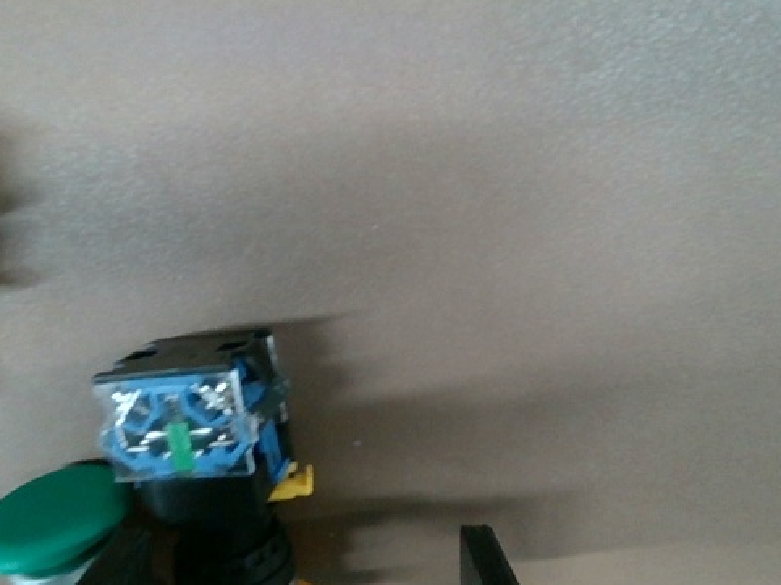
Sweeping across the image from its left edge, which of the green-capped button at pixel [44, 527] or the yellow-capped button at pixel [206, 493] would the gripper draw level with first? The green-capped button
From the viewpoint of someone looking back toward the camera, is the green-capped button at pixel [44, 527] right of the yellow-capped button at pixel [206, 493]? Yes
